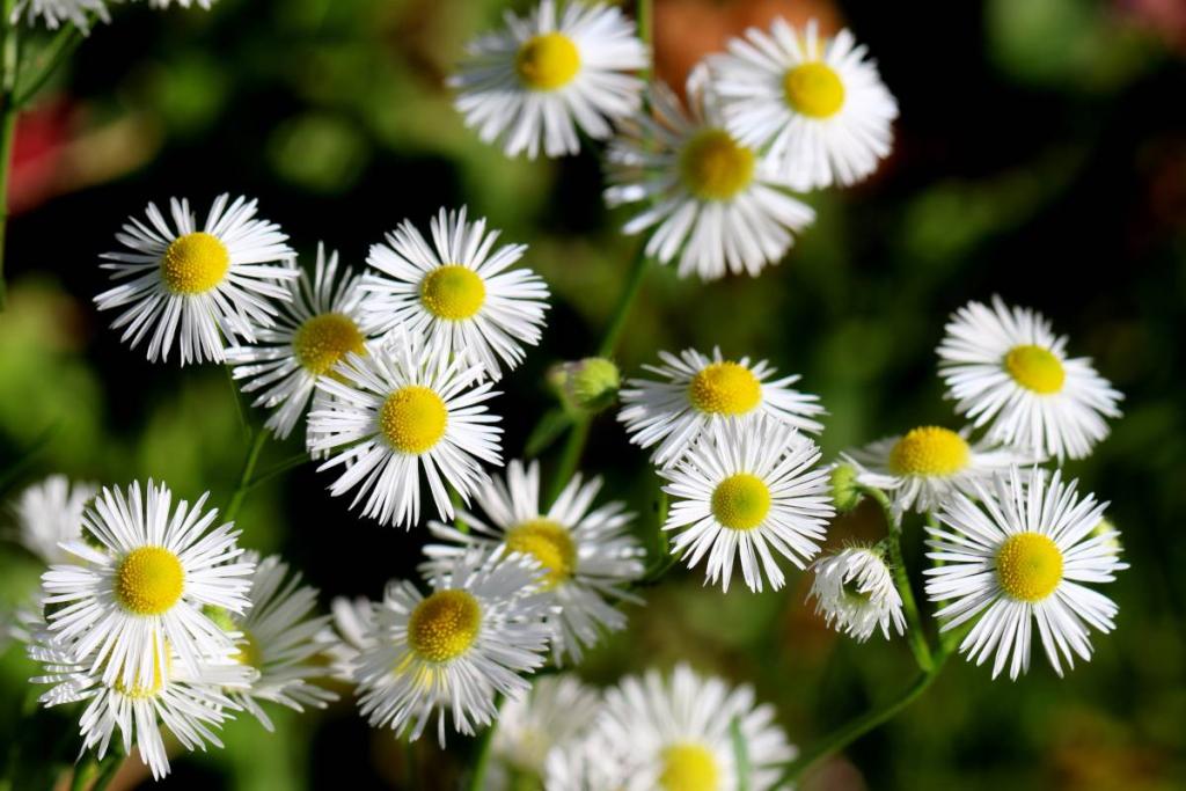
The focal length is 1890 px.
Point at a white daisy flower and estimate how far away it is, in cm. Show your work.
Pixel: (557, 547)
Opposite edges: (477, 497), (638, 601)
Size in the image = sqrt((638 - 477)^2 + (601 - 497)^2) = 192 px
Physical size: about 1.6 cm
Distance from the camera = focal length * physical size / size in the image = 1890 * 1.6 / 192 = 15.8 cm
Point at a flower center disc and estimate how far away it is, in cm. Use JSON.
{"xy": [929, 452], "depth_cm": 15.1}
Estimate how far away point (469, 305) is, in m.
0.14
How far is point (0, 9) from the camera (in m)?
0.15
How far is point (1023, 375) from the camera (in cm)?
16.2
